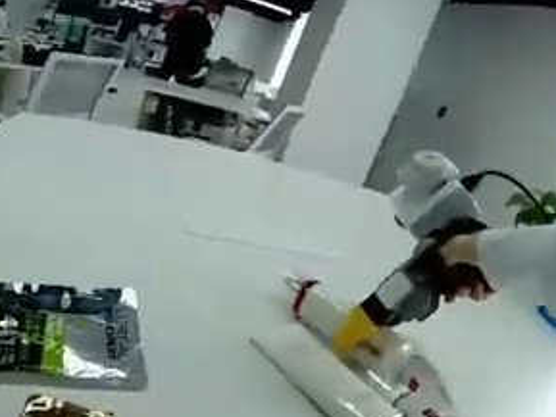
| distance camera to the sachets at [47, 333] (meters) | 0.274 |
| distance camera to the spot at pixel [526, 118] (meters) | 2.647 |
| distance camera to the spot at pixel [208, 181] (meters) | 0.786 |
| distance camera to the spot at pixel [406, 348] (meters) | 0.357 |
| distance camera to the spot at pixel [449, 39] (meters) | 3.622 |
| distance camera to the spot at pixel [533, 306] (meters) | 0.783 |
